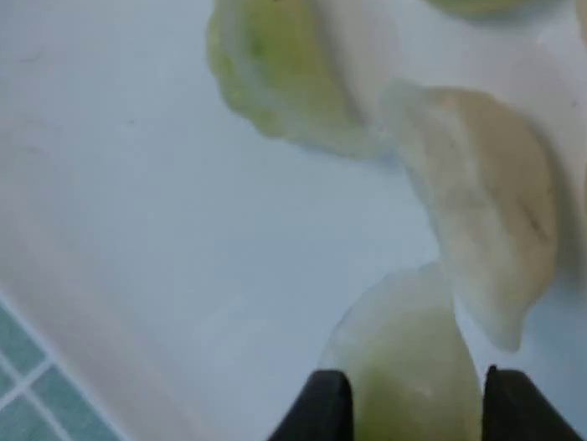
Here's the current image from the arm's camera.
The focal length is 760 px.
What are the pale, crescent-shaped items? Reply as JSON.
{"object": "dumplings"}
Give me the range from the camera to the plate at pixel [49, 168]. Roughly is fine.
I'd estimate 21 centimeters.
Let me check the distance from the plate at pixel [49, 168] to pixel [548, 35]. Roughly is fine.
I'd say 13 centimeters.
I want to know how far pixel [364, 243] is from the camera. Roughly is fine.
It's about 19 centimeters away.
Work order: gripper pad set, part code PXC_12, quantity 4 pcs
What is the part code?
The part code is PXC_12.
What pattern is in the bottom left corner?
It has pale lines crossing over a green background, forming a grid.
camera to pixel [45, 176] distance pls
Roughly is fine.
Close to 21 centimeters.
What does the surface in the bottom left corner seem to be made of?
Possibly tile or checked cloth
